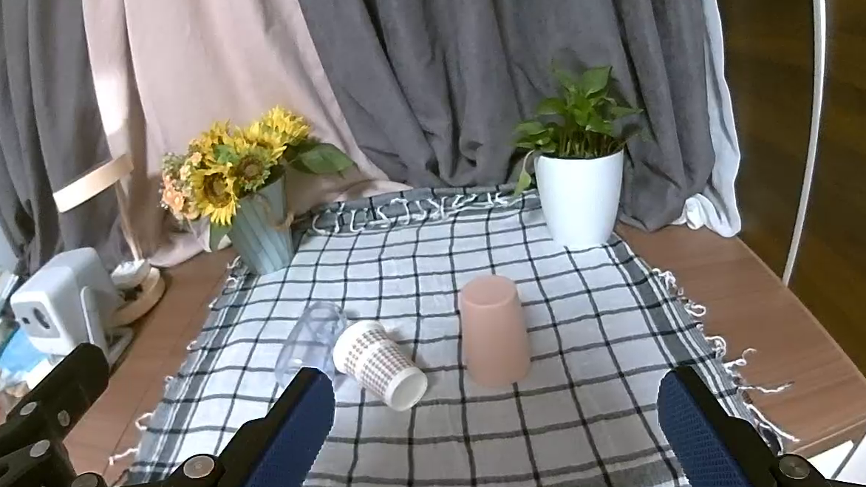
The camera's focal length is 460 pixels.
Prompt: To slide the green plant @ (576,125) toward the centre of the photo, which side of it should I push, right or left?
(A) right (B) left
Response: (A) right

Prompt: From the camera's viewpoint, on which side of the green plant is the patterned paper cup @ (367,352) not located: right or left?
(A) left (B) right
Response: (B) right

